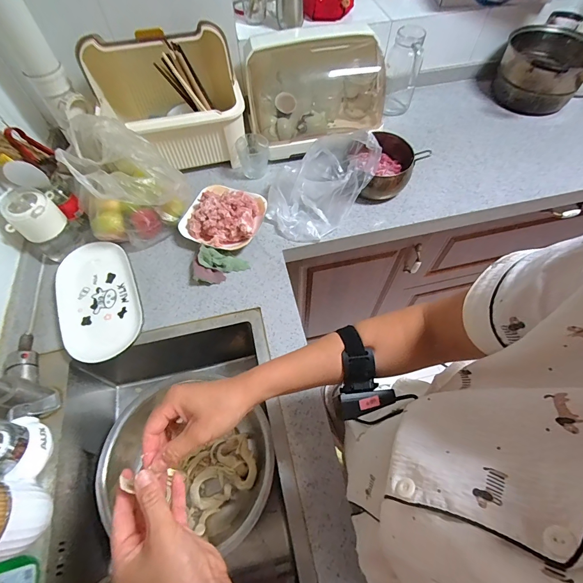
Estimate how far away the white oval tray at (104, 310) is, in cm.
67.0
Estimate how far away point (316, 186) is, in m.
0.680
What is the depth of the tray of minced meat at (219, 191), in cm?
74.9
